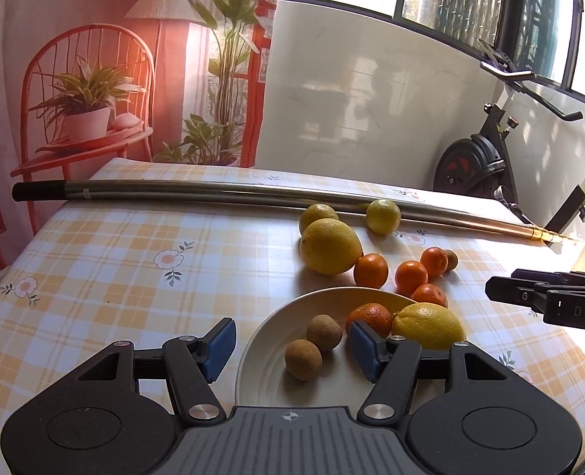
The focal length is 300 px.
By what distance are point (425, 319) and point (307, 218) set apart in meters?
0.177

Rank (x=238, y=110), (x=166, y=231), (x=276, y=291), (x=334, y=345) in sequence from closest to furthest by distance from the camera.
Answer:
1. (x=334, y=345)
2. (x=276, y=291)
3. (x=166, y=231)
4. (x=238, y=110)

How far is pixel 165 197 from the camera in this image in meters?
0.371

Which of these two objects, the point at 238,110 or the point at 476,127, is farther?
the point at 476,127

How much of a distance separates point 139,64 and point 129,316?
78.1 cm

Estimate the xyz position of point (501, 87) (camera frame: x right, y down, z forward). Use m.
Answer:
(1.180, -0.879, 1.215)

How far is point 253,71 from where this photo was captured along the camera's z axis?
101.0 cm

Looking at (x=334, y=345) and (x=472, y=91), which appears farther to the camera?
(x=472, y=91)

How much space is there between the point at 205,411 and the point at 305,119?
145.6cm

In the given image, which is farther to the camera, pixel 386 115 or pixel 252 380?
pixel 386 115

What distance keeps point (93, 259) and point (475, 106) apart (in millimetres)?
1825

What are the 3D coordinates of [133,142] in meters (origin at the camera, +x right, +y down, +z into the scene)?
(-0.481, -0.295, 0.779)

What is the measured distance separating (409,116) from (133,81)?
1.310m

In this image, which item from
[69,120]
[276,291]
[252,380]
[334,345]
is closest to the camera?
[252,380]

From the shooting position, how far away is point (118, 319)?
21.3cm

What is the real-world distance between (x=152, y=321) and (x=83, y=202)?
0.258 meters

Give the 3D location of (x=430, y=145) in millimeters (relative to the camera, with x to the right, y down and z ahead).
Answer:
(771, -526, 1491)

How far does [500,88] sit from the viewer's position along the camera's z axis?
122.5 centimetres

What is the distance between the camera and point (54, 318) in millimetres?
193

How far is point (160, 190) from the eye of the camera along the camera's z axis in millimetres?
369

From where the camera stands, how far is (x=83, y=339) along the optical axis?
187 millimetres

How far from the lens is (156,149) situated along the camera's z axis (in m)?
0.871

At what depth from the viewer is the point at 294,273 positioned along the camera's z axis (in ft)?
0.983
